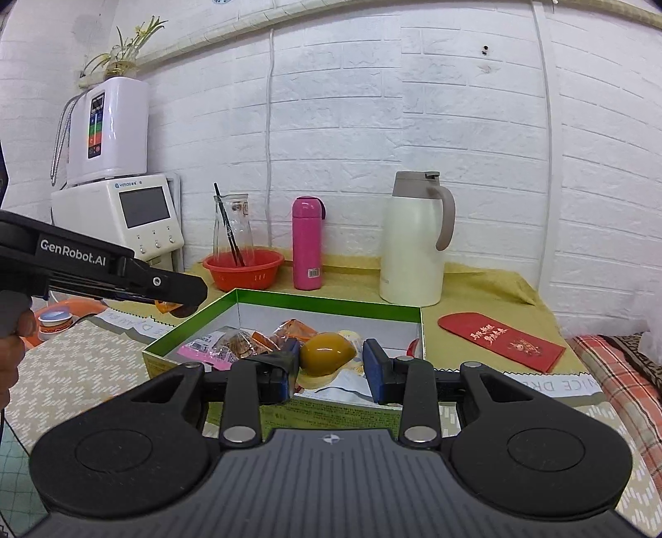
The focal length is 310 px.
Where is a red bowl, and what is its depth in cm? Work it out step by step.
Position in the image: (260, 275)
Edges: (209, 271), (277, 268)
Size in pixels = sqrt((277 - 209)**2 + (271 - 268)**2) = 68 px
True size ~ 15.1 cm
Depth = focal length * true size / size in pixels = 310 * 15.1 / 68 = 68.8 cm
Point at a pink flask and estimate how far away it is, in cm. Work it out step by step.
Position in the image: (309, 212)
Edges: (308, 196), (308, 290)
Size in pixels = 290 - 196 = 94 px
True size ~ 20.6 cm
Depth = focal length * true size / size in pixels = 310 * 20.6 / 94 = 67.9 cm
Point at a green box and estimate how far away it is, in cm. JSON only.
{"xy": [394, 325], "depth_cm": 42.3}
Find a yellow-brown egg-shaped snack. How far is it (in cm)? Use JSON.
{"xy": [332, 357], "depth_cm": 12.7}
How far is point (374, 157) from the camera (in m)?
0.668
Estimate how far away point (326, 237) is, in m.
0.747
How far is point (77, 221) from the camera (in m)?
0.661
